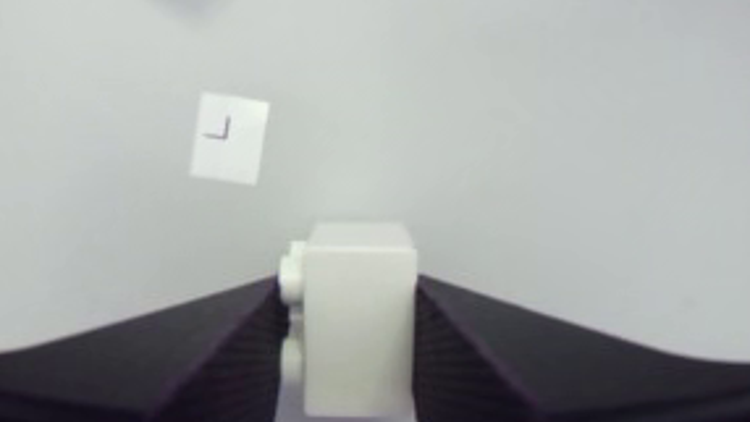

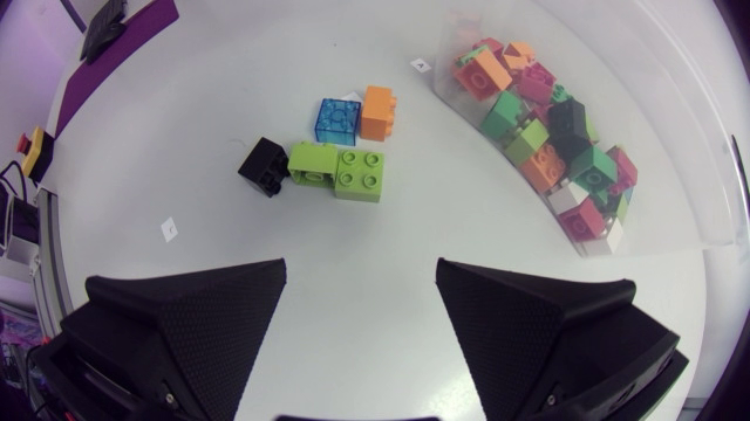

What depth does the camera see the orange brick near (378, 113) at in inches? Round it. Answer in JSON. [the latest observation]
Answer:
{"estimate_in": 7}
